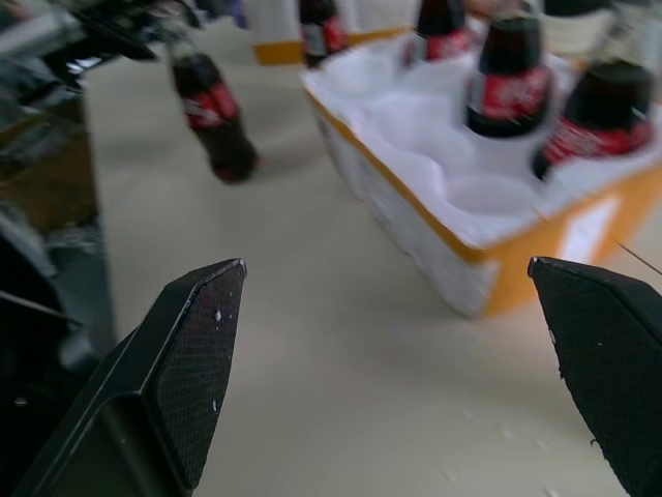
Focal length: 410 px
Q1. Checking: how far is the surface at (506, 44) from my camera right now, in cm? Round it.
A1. I'd say 27 centimetres.

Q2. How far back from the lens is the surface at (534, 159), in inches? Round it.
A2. Close to 11 inches.

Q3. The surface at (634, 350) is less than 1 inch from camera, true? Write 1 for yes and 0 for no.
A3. 0

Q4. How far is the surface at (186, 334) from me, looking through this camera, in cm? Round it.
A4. It's roughly 7 centimetres from the lens.

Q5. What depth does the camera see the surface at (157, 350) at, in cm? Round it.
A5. That's 6 centimetres.

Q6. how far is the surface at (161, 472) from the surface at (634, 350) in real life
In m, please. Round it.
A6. ~0.08 metres

